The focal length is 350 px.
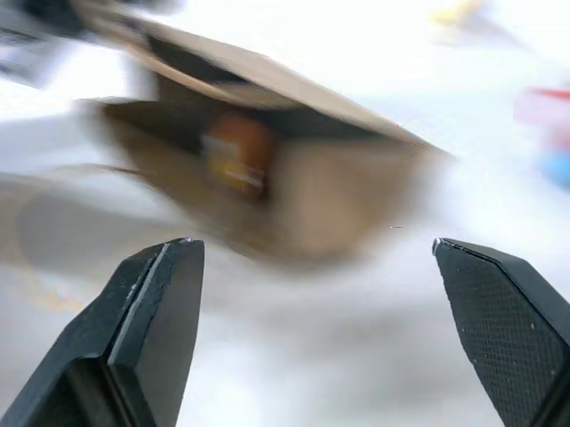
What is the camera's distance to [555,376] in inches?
2.36

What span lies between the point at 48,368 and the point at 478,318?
0.087 meters

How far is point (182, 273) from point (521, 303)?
2.71 inches

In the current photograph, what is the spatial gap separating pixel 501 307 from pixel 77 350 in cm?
8.0

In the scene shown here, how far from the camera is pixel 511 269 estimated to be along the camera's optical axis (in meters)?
0.072

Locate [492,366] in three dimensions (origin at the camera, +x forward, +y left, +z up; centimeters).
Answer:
(7.5, -4.6, -3.3)

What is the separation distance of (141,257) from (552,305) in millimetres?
82

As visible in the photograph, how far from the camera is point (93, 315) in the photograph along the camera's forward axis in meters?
0.061

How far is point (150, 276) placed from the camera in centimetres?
7.0

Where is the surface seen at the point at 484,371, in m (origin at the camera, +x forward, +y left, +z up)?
(0.078, -0.046, -0.036)

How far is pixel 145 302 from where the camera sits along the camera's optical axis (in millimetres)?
64

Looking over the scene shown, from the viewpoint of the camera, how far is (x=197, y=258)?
94 millimetres

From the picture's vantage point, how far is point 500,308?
0.072m

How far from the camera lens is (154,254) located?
78mm

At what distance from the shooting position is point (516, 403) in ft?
0.221

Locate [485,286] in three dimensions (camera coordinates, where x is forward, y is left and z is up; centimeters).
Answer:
(7.8, -4.6, -1.6)
